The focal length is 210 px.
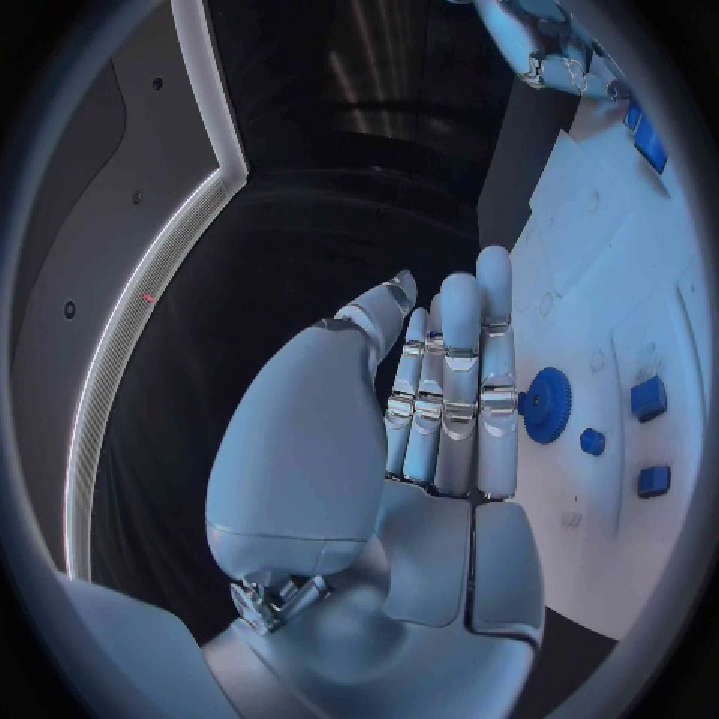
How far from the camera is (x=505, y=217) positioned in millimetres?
354

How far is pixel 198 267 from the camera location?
0.920 metres

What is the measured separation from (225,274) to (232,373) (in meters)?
0.476

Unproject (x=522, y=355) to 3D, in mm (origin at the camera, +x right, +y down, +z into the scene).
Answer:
(221, -4, 230)

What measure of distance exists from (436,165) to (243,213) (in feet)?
3.777

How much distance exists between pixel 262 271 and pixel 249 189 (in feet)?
2.897

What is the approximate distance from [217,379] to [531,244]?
91.9 cm

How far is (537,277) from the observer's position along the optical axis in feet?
0.706

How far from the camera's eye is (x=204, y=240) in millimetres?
1024

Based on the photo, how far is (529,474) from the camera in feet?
0.531

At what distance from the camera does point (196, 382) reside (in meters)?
0.648

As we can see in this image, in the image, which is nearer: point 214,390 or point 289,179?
point 214,390

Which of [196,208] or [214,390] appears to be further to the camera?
[196,208]

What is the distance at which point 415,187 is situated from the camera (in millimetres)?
867

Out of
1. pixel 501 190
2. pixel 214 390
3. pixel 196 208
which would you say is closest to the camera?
pixel 501 190

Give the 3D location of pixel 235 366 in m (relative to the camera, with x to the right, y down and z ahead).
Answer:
(-0.452, 0.020, 0.648)

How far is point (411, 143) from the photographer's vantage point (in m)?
0.791

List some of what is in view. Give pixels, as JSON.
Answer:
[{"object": "blue gear", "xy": [547, 405]}]
